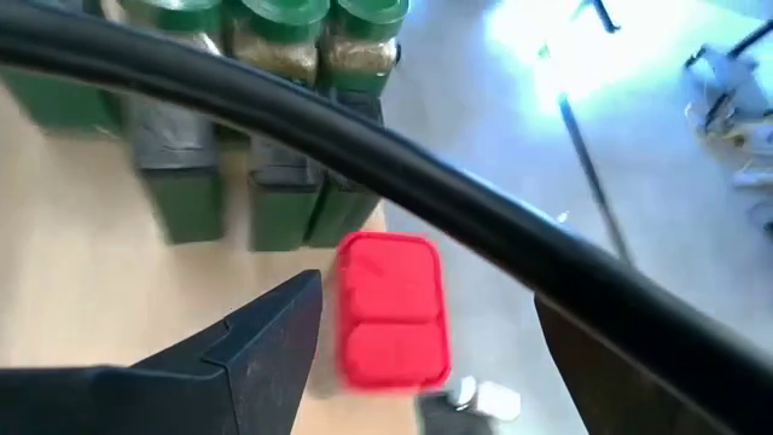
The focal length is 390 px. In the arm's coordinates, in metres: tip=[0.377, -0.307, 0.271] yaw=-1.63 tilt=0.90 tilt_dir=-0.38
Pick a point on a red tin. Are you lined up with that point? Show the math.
Red tin: at (393, 313)
Going straight down, the gripper lands at: (375, 320)
Gap right in the image ≈ 0.007 m
Gap up in the image ≈ 0.002 m
Image right, in the arm's axes = (cos(yaw), sin(yaw)) = (cos(-1.63), sin(-1.63)) = (-0.059, -0.998)
Image up, in the arm's axes = (-sin(yaw), cos(yaw)) = (0.998, -0.059)
Move = gap right × image right + gap up × image up = 0.007 × (-0.059, -0.998) + 0.002 × (0.998, -0.059) = (0.002, -0.007) m
New position = tip + move = (0.377, -0.307) + (0.002, -0.007) = (0.379, -0.314) m
Distance to move = √(0.002² + (-0.007)²) = 0.007 m
Lined up (within 0.02 m)? 0.007 < 0.02, so yes
